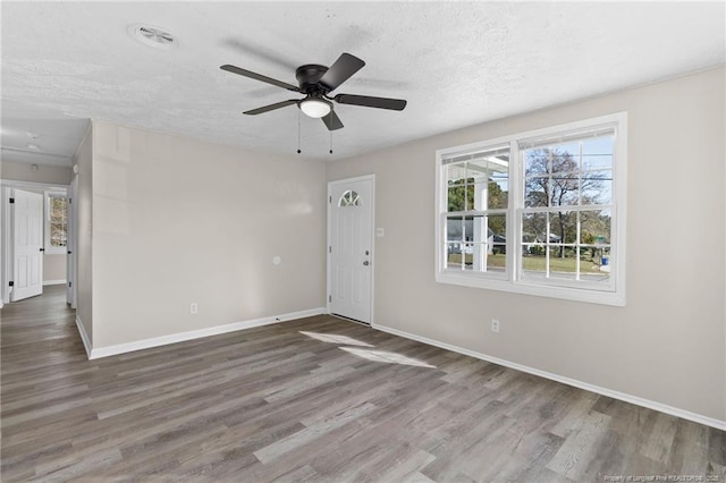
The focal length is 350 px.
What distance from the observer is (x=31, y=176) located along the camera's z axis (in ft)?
19.1

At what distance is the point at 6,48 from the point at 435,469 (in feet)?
12.3

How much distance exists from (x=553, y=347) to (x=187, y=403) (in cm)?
324

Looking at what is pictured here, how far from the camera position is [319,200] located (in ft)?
19.0

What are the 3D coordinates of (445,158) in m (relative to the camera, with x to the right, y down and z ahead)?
(0.99, -1.00, 4.16)

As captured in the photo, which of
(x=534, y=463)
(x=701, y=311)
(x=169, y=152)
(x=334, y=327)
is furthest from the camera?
(x=334, y=327)

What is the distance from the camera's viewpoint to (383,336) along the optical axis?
4.61 m

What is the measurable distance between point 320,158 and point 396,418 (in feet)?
13.5

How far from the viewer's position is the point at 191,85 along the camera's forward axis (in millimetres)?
2828

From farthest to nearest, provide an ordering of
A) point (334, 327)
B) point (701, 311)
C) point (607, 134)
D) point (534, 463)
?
point (334, 327) > point (607, 134) > point (701, 311) > point (534, 463)

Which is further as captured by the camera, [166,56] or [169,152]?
[169,152]

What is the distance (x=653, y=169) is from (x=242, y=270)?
468 centimetres

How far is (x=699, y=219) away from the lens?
2.53 metres

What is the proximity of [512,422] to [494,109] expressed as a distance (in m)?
2.70

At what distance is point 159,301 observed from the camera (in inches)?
164

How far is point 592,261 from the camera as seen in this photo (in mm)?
3094

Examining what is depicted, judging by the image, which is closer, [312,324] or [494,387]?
[494,387]

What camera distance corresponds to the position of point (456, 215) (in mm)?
4121

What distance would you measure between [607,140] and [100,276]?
205 inches

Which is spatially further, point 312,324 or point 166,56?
point 312,324

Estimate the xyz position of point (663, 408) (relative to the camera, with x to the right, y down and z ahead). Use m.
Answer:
(2.31, 1.29, 2.66)

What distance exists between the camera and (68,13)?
1.89 m

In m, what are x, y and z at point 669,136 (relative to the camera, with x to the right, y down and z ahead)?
(2.35, -0.80, 2.65)
